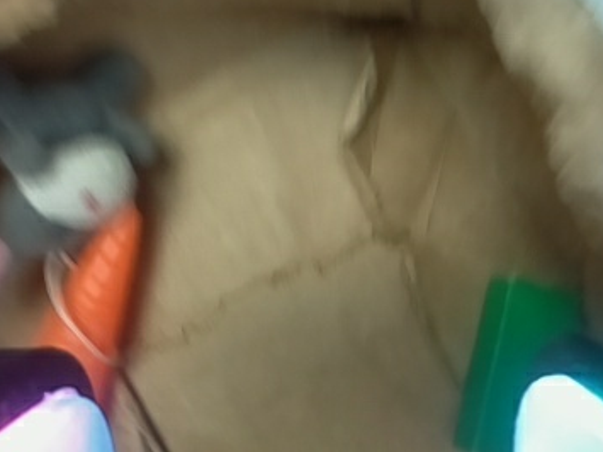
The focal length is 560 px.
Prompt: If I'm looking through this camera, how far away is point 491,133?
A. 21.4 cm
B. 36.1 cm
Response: A

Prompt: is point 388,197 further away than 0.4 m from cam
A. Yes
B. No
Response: B

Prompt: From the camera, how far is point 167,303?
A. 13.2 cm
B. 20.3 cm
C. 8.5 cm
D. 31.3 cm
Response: B

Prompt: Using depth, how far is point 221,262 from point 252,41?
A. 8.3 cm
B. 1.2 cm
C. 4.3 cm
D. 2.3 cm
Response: A

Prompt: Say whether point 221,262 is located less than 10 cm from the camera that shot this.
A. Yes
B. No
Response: B

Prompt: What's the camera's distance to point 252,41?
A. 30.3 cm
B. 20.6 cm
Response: B

